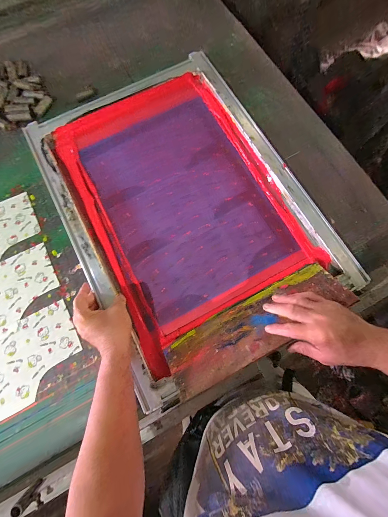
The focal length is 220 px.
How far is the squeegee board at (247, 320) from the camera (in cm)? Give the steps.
Edge pixels: (172, 375), (337, 281)
True size ≈ 37.6 cm
Size in pixels = √((337 - 172)² + (375 - 281)²) = 190 px
Depth = focal length · true size / size in pixels = 220 · 37.6 / 190 = 43.5 cm
